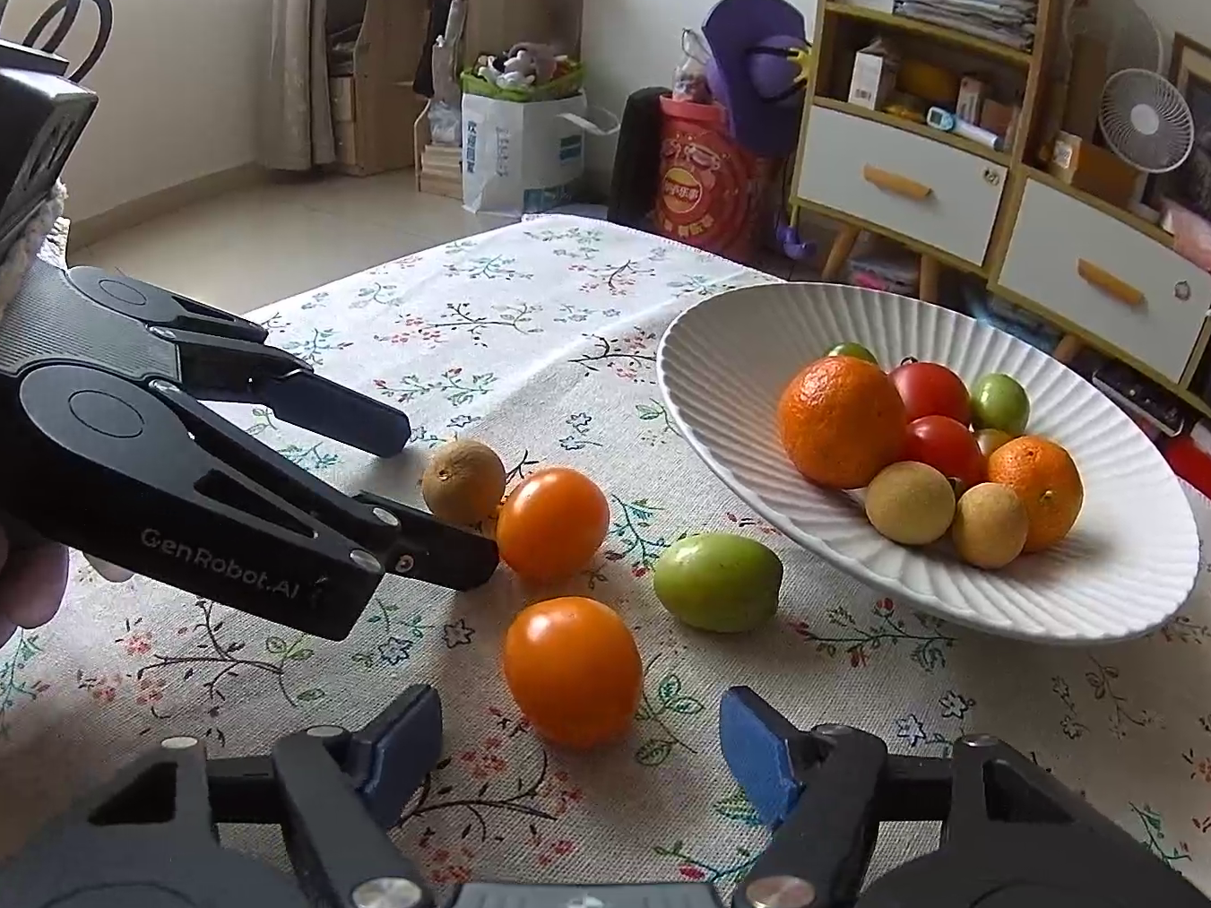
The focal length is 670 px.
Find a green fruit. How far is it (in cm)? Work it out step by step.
Pixel: (719, 581)
Opposite edges: (654, 570), (778, 592)
Apparent size = sqrt((778 - 654)^2 + (592 - 570)^2) = 126 px
Real size ≈ 3.3 cm
Depth = focal length * real size / apparent size = 670 * 3.3 / 126 = 17.5 cm
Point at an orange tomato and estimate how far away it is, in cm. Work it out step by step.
Pixel: (569, 654)
Opposite edges: (550, 600), (598, 744)
Apparent size = sqrt((598 - 550)^2 + (744 - 600)^2) = 152 px
Real size ≈ 3.5 cm
Depth = focal length * real size / apparent size = 670 * 3.5 / 152 = 15.4 cm
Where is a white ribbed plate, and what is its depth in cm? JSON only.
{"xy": [1122, 573], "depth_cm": 15.6}
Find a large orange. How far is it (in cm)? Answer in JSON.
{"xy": [838, 415], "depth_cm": 17.9}
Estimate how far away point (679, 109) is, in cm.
110.1
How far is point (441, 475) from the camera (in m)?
0.198
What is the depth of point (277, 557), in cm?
11.6
